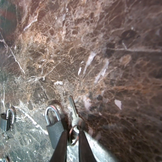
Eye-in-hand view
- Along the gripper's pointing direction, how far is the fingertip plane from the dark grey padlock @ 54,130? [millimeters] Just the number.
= 15
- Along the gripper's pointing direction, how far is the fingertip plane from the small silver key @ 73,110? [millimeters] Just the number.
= 22
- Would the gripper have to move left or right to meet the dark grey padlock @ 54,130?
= left
